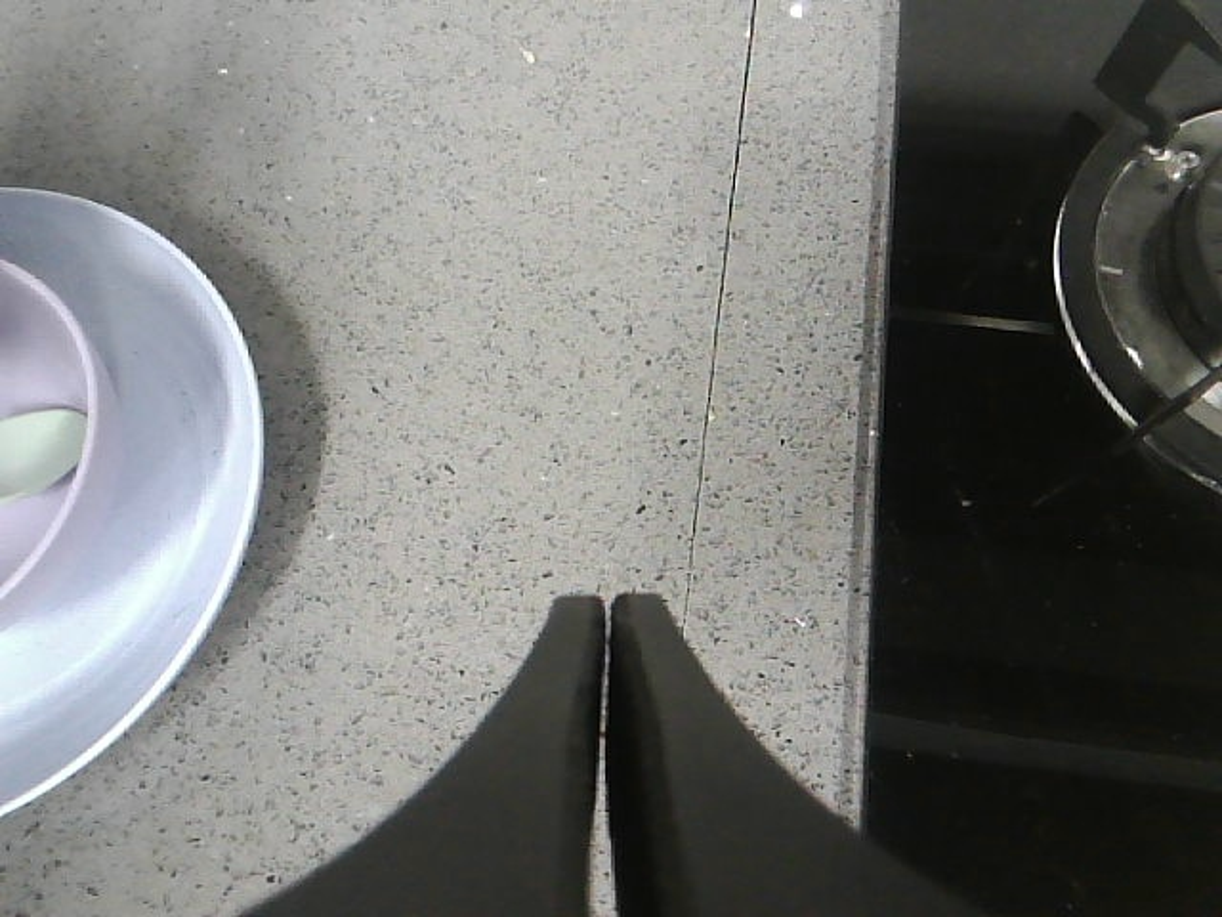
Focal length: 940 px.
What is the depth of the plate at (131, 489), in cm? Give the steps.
True span ≈ 17.4 cm
Edge pixels: (131, 218), (131, 725)
Span in the image = 725 - 218 = 507 px
Depth = focal length · true span / span in the image = 940 · 17.4 / 507 = 32.3 cm
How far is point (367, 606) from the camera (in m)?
0.32
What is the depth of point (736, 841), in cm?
6.7
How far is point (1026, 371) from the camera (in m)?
0.34
